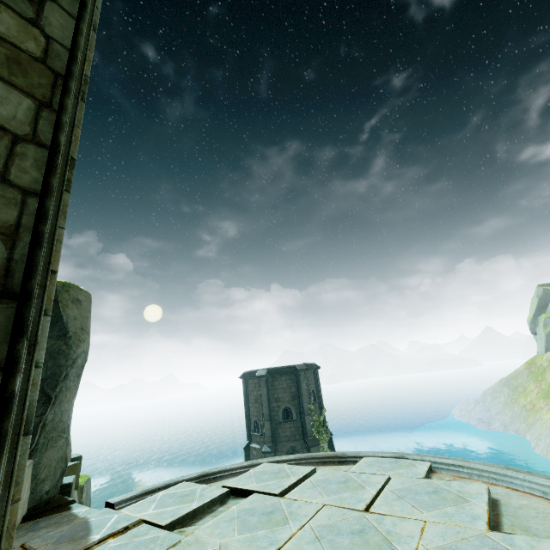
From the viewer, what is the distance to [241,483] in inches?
140

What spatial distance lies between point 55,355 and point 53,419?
842mm

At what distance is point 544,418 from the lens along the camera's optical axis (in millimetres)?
43469

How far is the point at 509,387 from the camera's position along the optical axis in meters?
56.1

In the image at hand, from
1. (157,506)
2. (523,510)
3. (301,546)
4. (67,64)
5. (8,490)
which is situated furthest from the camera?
(157,506)

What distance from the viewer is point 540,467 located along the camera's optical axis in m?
36.2

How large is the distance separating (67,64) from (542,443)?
193ft

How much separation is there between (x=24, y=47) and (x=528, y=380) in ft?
249

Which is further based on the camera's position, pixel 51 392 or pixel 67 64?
pixel 51 392

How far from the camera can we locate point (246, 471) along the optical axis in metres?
4.23

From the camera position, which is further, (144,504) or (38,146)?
(144,504)

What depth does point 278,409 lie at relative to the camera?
22234mm

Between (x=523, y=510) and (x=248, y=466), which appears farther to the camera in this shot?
(x=248, y=466)

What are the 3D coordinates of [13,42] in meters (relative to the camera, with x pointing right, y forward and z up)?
(-2.47, 2.60, 2.19)

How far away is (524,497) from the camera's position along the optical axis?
8.43 ft

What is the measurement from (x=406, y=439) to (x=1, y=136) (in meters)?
78.9

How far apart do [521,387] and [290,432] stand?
190 ft

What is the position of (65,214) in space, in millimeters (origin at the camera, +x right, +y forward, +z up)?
(-2032, 2670, 588)

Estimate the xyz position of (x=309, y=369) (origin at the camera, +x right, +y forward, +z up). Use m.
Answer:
(3.08, 24.31, -8.32)

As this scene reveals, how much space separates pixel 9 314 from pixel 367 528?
324 cm

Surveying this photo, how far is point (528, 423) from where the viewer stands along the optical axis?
46.5 m

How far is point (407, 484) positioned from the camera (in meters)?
2.94

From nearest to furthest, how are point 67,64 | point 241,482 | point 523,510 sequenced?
1. point 523,510
2. point 67,64
3. point 241,482
